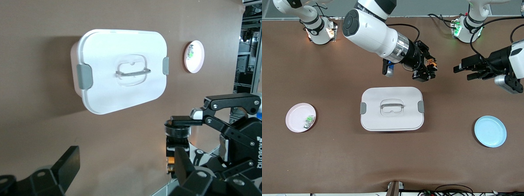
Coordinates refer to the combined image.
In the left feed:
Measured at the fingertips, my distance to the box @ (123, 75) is 355 mm.
